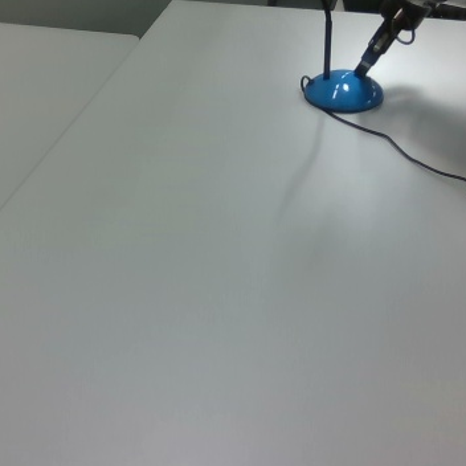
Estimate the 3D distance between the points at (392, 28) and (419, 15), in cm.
4.6
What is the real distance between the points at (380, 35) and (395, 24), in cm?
3.0
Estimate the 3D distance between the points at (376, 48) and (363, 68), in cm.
8.2
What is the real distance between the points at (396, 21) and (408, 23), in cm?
1.9
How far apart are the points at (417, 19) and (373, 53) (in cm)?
8.6
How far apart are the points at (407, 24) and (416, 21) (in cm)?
1.5
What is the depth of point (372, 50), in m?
1.364
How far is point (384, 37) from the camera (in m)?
1.364
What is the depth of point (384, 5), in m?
1.347
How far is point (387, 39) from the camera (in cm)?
136.0
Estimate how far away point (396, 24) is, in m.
1.342
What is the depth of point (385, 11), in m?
1.345
